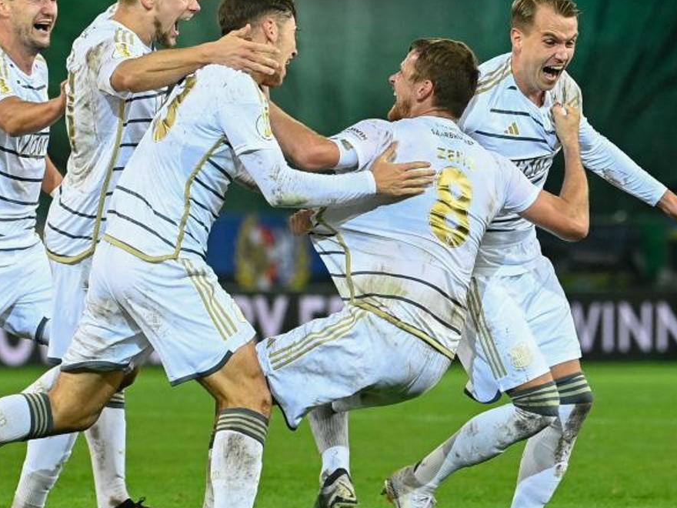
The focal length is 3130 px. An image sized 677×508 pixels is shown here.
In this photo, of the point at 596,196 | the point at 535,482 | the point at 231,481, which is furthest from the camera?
the point at 596,196

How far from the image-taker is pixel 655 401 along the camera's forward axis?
26.6 meters

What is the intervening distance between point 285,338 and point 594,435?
11.5 meters

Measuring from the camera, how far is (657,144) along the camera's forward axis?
4615 cm

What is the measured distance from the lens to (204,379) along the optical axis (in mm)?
10481

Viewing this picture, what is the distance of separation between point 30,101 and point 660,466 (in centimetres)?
697

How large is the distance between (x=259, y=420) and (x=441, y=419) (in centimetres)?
1358

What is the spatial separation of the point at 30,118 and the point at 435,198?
1990 millimetres

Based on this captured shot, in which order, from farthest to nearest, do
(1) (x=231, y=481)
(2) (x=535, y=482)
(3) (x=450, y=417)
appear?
(3) (x=450, y=417) > (2) (x=535, y=482) > (1) (x=231, y=481)

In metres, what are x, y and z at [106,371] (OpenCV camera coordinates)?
(-0.81, 0.41, 10.96)

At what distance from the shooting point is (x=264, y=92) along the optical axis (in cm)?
1079

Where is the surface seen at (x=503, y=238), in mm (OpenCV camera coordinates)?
(669, -61, 12696)

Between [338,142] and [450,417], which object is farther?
[450,417]

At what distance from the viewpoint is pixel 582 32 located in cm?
4701

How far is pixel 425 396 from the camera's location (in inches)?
1105

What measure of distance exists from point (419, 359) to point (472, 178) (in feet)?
2.37

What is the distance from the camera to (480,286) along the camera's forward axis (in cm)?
1248

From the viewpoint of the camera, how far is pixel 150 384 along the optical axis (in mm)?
30093

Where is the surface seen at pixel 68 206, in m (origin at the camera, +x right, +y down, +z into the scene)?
(-1.05, -0.18, 12.13)

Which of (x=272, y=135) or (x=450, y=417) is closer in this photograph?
(x=272, y=135)

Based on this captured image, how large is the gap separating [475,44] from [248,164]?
36.8 metres

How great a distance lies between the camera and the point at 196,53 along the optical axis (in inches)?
416

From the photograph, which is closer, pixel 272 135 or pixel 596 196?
pixel 272 135
